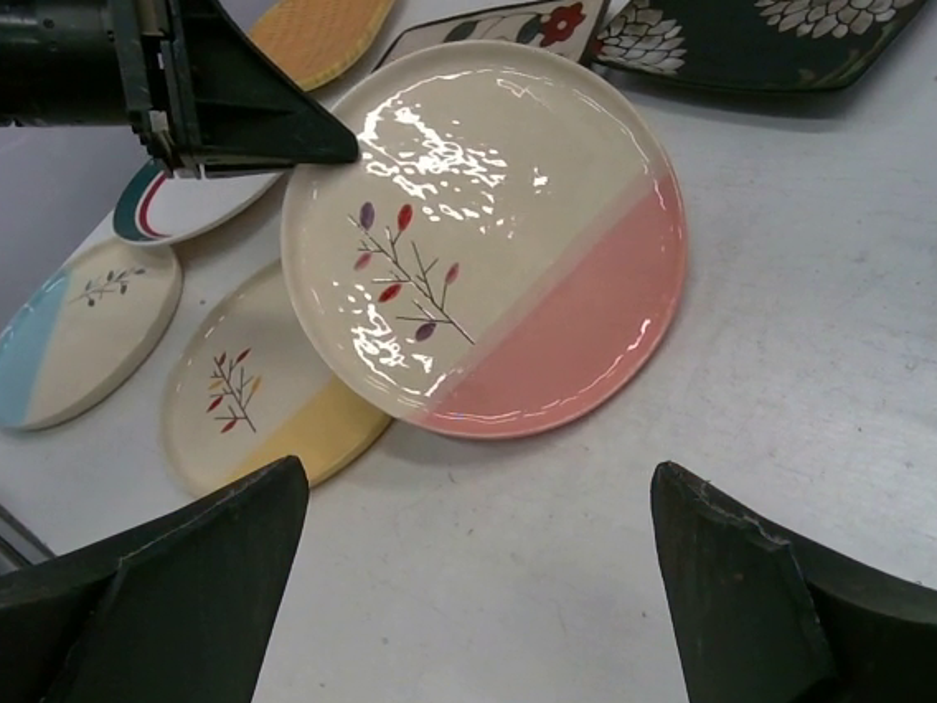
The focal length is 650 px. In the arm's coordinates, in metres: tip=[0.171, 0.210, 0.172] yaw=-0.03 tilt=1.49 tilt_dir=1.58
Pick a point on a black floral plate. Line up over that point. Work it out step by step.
Black floral plate: pixel (731, 45)
Where the gripper would land: (629, 642)
Offset right in the image ≈ 0.113 m
Offset up in the image ≈ 0.377 m
Image right, in the arm's axes = (cos(yaw), sin(yaw)) = (cos(-0.03), sin(-0.03)) = (1.000, -0.030)
Image up, in the arm's axes = (-sin(yaw), cos(yaw)) = (0.030, 1.000)
Move = offset right · image right + offset up · image up = 0.113 · (1.000, -0.030) + 0.377 · (0.030, 1.000) = (0.124, 0.374) m
New position = tip + move = (0.171, 0.210) + (0.124, 0.374) = (0.295, 0.584) m
Distance to move = √(0.124² + 0.374²) = 0.394 m
Lined up to begin with (within 0.02 m)? 0.394 ≥ 0.02, so no
